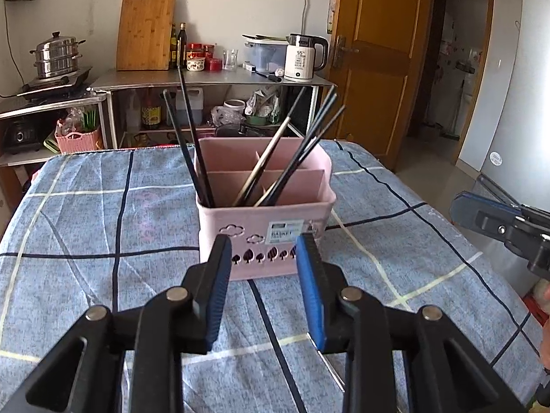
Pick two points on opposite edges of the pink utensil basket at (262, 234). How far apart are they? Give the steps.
Real size ≈ 13.7 cm
Opposite edges: (197, 208), (331, 209)
Apparent size = √((331 − 197)² + (209 − 208)²) = 134 px
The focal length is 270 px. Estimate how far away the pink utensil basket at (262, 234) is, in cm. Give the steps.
Depth = focal length × real size / apparent size = 270 × 13.7 / 134 = 27.6 cm
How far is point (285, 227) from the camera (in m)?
0.282
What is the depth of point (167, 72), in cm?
130.0
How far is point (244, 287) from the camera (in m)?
0.296
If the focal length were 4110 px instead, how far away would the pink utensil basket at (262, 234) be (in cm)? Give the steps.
Depth = focal length × real size / apparent size = 4110 × 13.7 / 134 = 420.2 cm
